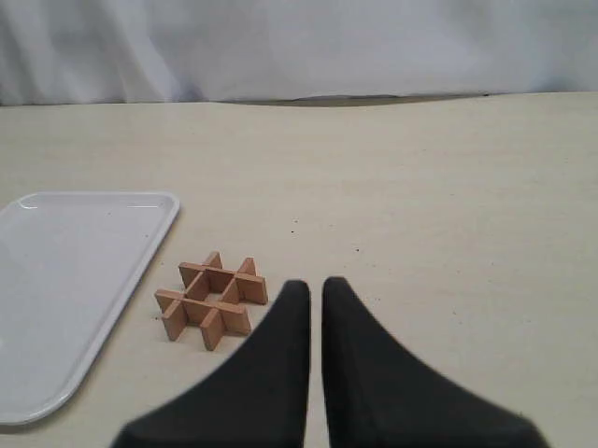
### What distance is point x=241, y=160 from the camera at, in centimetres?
About 56.3 centimetres from the camera.

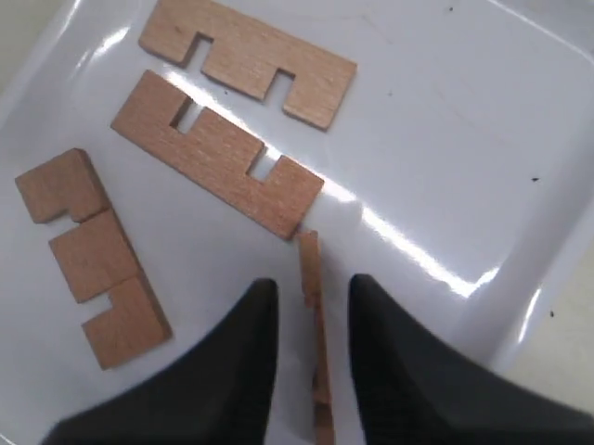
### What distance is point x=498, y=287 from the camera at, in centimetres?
About 16.0 centimetres from the camera.

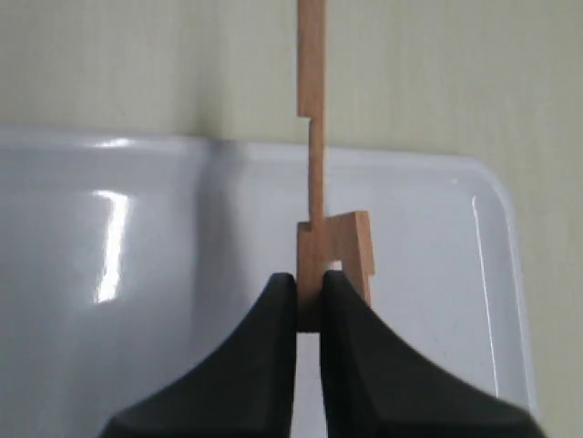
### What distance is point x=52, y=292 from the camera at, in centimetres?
About 13.2 centimetres from the camera.

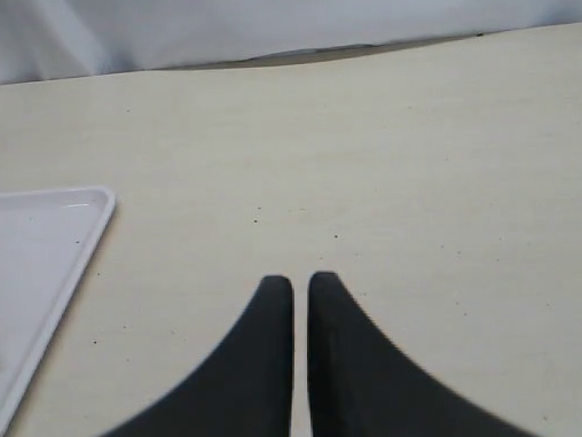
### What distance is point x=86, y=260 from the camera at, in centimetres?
About 42.1 centimetres from the camera.

